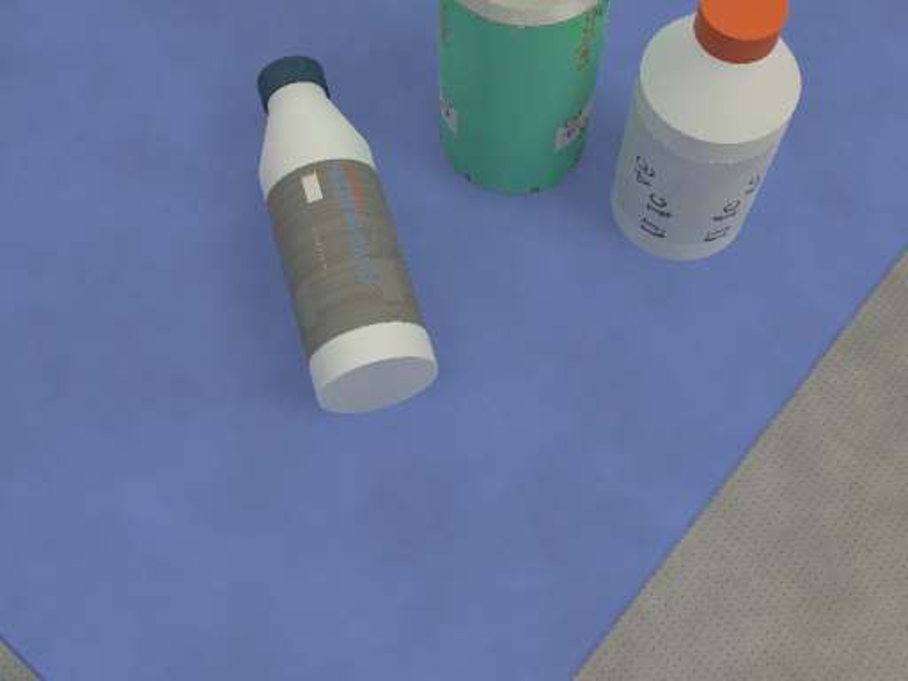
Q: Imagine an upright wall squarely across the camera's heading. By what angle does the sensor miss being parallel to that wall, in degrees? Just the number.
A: 66
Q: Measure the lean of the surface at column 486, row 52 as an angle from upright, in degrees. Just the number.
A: 0
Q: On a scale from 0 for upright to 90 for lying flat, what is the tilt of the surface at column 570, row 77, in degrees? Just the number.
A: 0
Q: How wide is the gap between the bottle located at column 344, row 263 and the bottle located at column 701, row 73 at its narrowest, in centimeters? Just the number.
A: 10
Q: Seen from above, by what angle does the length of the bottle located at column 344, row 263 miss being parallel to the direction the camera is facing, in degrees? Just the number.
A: 16
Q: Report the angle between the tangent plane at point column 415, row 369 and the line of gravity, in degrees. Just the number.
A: 0
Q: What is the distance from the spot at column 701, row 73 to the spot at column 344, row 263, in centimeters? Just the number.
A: 15
